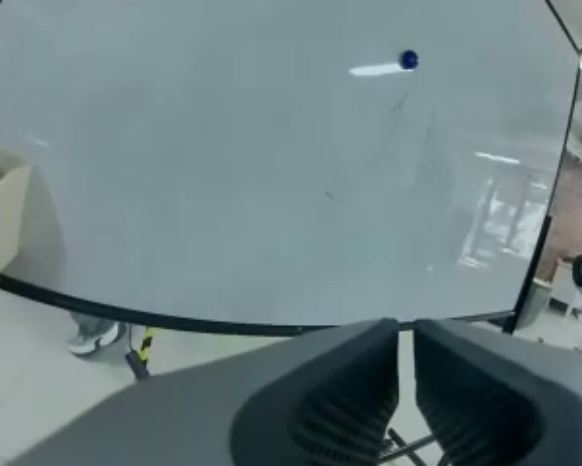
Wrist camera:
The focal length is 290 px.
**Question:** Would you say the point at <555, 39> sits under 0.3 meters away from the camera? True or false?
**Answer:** false

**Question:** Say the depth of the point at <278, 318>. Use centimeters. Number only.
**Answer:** 46.8

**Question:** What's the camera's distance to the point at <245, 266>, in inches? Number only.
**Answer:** 16.8

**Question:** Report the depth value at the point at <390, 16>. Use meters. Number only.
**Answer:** 0.360

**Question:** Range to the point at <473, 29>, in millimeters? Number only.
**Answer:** 404

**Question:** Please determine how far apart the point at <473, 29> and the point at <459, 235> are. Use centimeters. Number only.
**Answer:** 44.9

